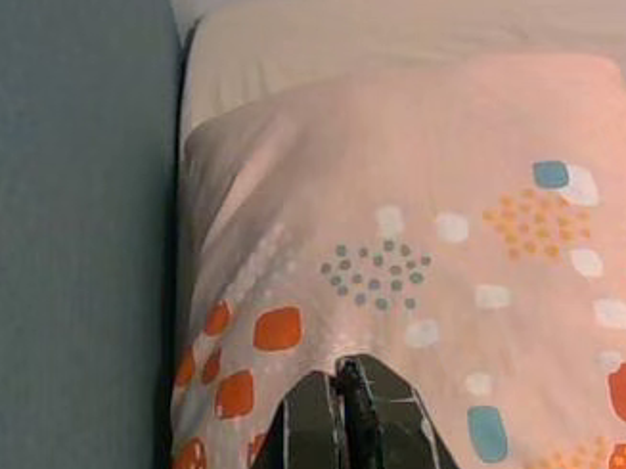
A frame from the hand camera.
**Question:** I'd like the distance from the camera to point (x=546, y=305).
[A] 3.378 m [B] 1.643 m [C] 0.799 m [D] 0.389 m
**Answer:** D

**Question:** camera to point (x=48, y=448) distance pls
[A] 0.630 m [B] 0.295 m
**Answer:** B

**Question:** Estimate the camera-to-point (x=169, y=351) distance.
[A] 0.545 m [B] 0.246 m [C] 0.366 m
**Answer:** A

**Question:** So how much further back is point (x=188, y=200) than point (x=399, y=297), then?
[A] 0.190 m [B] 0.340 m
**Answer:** A

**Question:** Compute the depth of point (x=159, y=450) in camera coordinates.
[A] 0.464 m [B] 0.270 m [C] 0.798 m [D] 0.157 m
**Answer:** A

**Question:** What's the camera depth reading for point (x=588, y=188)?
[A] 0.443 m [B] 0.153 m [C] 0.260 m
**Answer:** A

